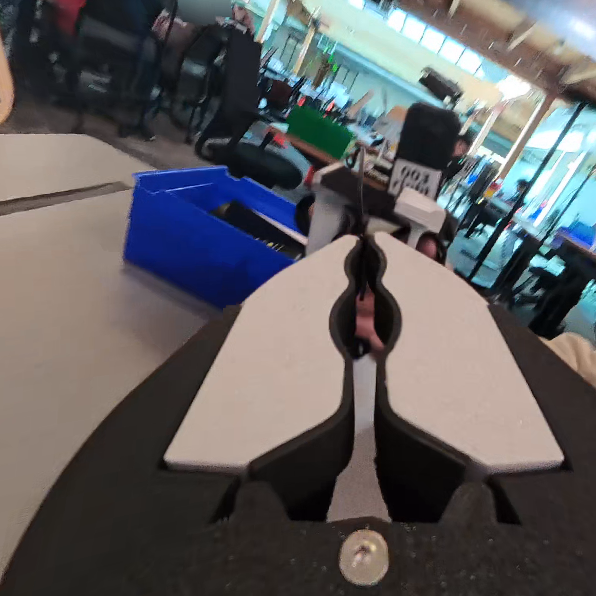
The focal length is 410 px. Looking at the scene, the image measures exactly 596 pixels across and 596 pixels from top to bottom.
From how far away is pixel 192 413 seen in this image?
7.6 cm

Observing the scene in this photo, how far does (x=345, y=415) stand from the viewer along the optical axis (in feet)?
0.234

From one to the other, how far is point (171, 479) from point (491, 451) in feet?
0.159

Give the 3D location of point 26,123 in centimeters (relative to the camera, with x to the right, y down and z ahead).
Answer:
(-152.4, -102.5, 264.7)

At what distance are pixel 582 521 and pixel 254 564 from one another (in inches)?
1.69

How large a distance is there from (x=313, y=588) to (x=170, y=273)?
1.586ft

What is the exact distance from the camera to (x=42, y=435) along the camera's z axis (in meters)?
0.305

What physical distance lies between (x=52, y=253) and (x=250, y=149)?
2032mm

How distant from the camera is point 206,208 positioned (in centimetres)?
65.8

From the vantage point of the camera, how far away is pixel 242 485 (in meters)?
0.065

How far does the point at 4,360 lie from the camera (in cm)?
34.4

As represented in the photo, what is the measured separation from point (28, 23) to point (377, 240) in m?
3.779

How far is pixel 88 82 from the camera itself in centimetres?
334.7

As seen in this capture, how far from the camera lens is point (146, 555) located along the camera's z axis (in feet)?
0.193

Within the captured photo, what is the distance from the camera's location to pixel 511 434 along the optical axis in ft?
0.208

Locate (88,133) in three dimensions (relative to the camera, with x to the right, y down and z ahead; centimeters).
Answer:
(-133.3, -109.7, 294.5)

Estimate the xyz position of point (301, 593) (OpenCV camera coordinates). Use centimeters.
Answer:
(0.1, 3.3, 4.9)
